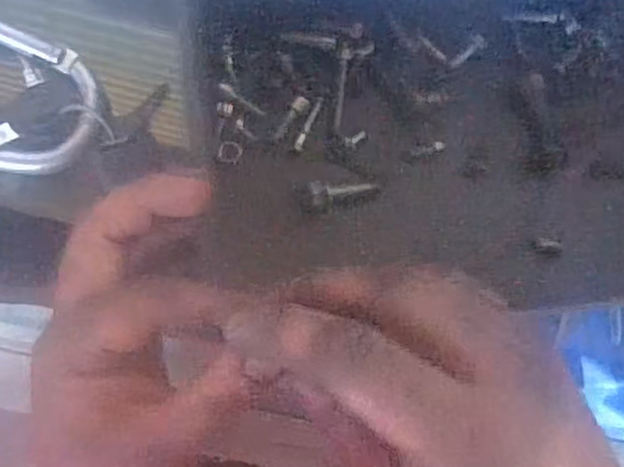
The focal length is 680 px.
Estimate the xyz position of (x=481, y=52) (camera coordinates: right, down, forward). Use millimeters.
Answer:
(89, -96, 358)

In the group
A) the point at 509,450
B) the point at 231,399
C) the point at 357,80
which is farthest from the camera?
the point at 357,80

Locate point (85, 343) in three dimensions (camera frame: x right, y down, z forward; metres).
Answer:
(-0.080, 0.039, 0.239)

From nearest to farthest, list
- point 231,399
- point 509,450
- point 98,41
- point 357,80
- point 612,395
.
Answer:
point 509,450
point 231,399
point 357,80
point 98,41
point 612,395

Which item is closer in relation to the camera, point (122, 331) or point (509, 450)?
point (509, 450)

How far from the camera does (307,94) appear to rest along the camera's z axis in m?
0.348

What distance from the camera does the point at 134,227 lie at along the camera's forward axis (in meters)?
0.253

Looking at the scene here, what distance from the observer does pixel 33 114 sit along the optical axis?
0.327 metres

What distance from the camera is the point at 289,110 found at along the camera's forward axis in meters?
0.342

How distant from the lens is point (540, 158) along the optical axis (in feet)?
1.184

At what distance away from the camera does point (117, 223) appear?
0.825 ft

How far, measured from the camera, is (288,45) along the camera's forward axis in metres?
0.349

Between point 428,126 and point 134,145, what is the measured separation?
0.151 metres

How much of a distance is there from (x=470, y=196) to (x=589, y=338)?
24.1cm

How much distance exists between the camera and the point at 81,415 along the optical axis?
0.239 metres

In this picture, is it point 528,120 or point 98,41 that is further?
point 98,41

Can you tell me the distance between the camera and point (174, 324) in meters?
0.237

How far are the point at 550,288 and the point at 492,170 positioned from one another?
6.9 cm

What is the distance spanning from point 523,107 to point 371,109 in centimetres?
8.0

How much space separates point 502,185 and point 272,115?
126 mm

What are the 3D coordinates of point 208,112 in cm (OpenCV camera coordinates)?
(-5.2, -6.1, 33.8)

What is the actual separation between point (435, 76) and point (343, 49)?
51mm

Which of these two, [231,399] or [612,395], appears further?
[612,395]
